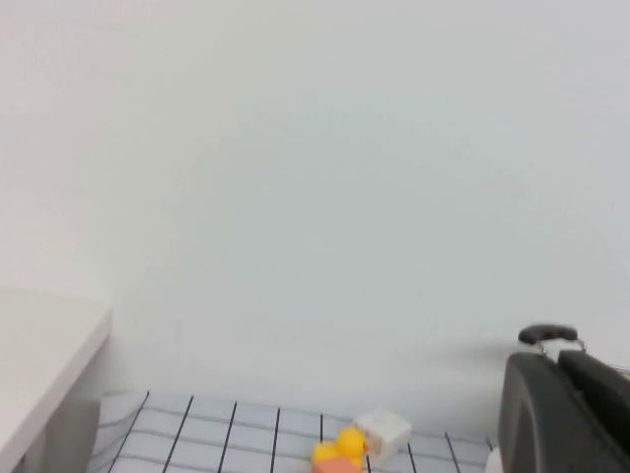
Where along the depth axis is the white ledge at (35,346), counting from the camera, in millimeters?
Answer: 606 mm.
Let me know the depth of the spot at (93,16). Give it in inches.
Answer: 23.8 in.
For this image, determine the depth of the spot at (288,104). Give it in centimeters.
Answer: 63.1 cm.
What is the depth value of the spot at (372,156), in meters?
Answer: 0.649 m.
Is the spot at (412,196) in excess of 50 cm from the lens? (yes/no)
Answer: Yes.
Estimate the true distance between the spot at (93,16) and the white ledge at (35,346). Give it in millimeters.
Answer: 330 mm.
